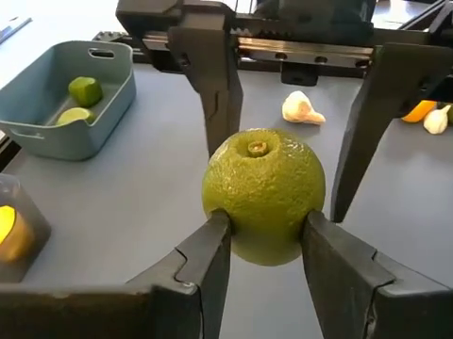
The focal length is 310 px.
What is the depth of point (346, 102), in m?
0.492
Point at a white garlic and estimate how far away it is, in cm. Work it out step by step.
Pixel: (436, 119)
Edge pixels: (434, 134), (437, 109)
Apparent size = √((437 − 434)² + (134 − 109)²) = 25 px
Real size ≈ 3.5 cm
Depth = focal length × real size / apparent size = 310 × 3.5 / 25 = 43.4 cm
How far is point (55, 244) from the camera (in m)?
0.355
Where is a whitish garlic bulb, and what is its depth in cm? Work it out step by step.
Pixel: (299, 112)
Edge pixels: (286, 98), (310, 123)
Apparent size = √((310 − 286)² + (123 − 98)²) = 35 px
Real size ≈ 5.1 cm
Depth = focal length × real size / apparent size = 310 × 5.1 / 35 = 45.2 cm
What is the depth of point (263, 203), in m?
0.098
